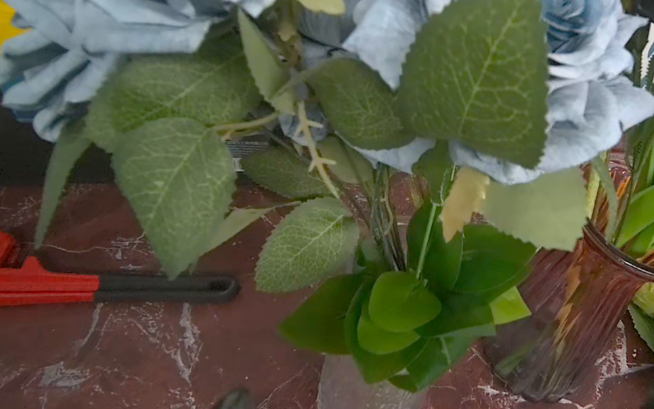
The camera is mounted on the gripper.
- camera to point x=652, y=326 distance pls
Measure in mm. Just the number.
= 418
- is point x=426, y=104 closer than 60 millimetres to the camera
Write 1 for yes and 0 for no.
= 0
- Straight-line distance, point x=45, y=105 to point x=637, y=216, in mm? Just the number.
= 321
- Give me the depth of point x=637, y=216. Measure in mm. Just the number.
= 276
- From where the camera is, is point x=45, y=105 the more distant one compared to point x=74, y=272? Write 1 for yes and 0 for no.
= 0
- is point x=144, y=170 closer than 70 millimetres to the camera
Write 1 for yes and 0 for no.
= 0
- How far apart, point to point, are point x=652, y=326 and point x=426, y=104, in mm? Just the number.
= 467
